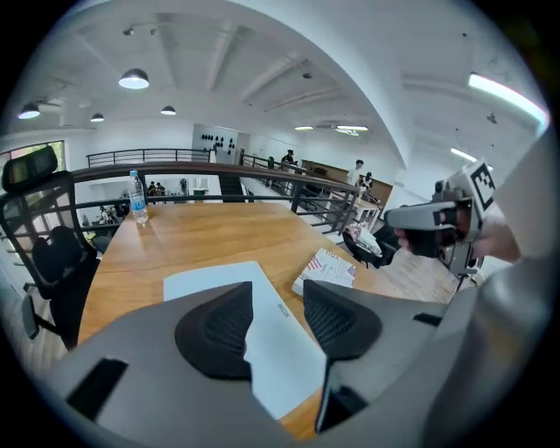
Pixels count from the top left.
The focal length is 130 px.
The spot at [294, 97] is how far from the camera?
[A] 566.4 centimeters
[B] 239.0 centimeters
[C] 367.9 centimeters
C
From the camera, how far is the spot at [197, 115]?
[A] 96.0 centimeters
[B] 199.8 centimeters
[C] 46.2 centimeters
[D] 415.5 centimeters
D
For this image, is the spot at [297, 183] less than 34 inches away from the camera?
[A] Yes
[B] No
B
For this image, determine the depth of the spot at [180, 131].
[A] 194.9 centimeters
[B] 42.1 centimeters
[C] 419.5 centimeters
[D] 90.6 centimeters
C
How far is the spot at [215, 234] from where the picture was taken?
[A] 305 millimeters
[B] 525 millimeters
B
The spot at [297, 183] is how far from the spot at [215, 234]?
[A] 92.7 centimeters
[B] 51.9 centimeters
A
